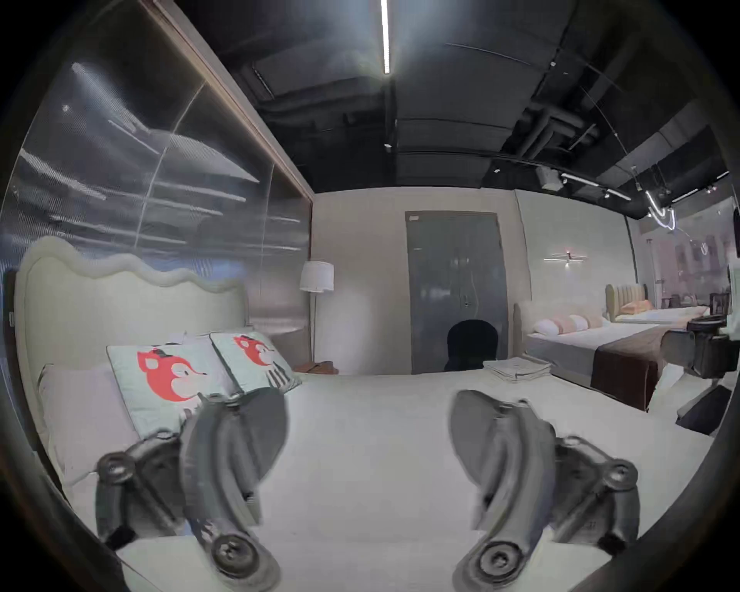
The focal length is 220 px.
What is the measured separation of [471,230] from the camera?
2.886 meters

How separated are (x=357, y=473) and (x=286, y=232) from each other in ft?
8.017

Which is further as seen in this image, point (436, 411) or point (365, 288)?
point (365, 288)

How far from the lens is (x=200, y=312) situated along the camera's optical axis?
39.06 inches

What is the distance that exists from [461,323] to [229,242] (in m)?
2.147

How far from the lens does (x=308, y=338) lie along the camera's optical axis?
110.48 inches

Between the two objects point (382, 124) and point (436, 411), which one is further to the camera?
point (382, 124)

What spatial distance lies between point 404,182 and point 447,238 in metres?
1.050

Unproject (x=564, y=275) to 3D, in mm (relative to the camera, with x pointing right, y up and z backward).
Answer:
(3143, 327, -2638)

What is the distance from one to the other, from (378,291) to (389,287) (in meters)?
0.160

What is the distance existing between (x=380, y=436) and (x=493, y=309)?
2.775m

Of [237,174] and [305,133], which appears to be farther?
[305,133]

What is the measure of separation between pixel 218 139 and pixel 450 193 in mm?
3018

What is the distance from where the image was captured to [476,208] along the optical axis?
2.901m

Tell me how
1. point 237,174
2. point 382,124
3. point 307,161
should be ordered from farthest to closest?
point 307,161 → point 382,124 → point 237,174

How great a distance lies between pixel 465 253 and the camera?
9.427 feet

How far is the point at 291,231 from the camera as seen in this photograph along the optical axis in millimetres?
2475

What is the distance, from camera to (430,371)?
2.805 m

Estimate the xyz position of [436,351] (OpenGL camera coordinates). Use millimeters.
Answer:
(893, -761, -2821)

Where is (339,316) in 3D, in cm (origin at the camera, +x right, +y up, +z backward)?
(-42.9, -28.2, -295.6)

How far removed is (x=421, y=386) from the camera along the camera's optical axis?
3.517 ft

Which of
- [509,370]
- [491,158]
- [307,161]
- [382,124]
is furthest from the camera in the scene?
[307,161]

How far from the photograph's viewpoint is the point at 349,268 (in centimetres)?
300.2
